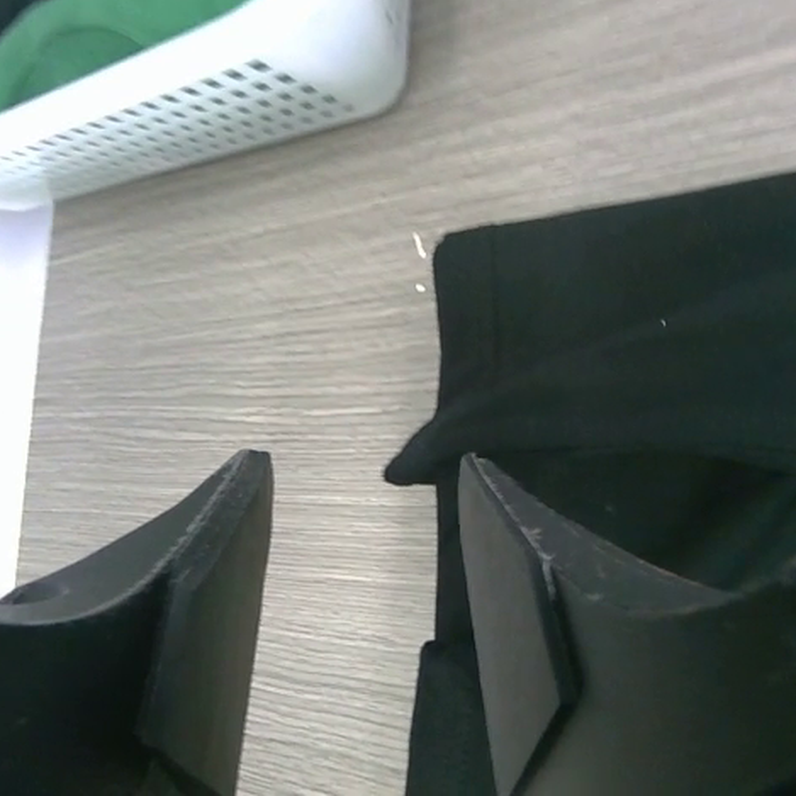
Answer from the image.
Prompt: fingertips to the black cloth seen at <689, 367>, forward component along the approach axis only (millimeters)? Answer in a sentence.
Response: Along where the gripper points, the separation between its tips and the black cloth seen at <689, 367> is 59mm.

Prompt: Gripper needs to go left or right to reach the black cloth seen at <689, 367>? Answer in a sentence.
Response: Relative to the gripper, the black cloth seen at <689, 367> is on the right.

